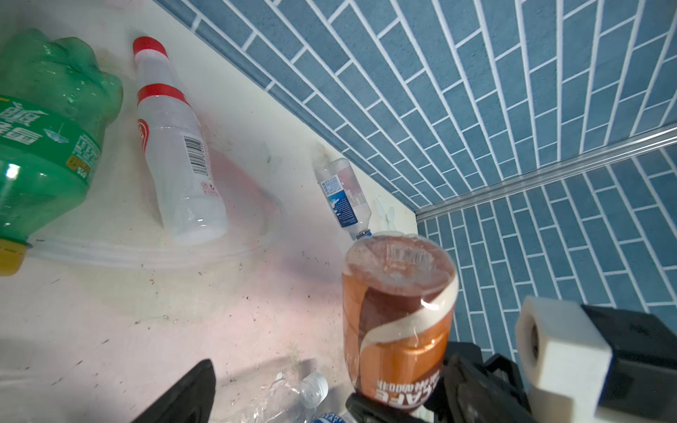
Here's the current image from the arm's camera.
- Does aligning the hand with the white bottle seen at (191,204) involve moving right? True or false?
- false
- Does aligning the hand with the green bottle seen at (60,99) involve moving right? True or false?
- false
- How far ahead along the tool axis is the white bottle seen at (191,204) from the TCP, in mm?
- 139 mm
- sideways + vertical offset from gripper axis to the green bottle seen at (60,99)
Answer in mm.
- left 181 mm; up 91 mm
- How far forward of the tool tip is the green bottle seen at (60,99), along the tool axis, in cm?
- 12.4 cm
